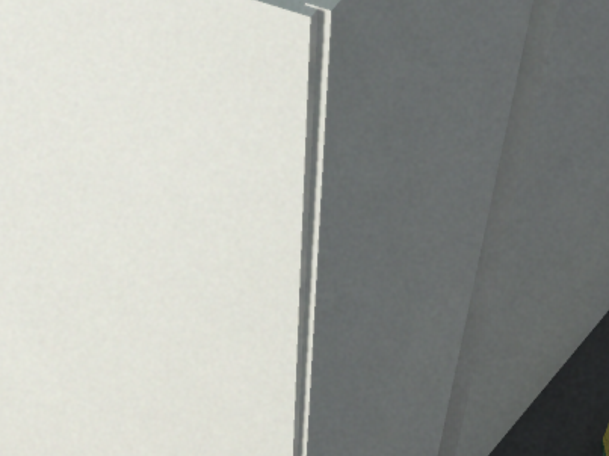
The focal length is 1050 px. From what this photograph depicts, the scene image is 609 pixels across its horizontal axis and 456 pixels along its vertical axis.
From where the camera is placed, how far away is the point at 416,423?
0.518 meters

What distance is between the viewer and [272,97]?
231mm

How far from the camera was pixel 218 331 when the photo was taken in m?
0.297

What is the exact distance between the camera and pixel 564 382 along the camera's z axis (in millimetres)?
764

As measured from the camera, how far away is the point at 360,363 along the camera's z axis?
1.152 ft
